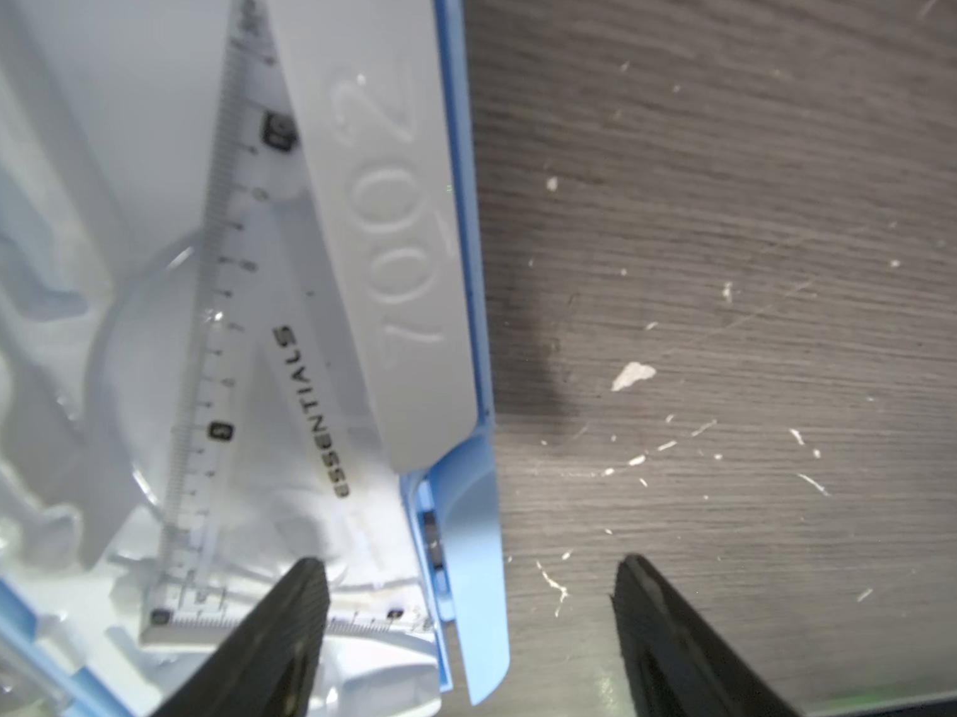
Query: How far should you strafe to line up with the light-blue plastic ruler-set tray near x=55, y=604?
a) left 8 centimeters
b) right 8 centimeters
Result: a) left 8 centimeters
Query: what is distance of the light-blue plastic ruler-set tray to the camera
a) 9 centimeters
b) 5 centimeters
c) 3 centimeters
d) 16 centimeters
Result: a) 9 centimeters
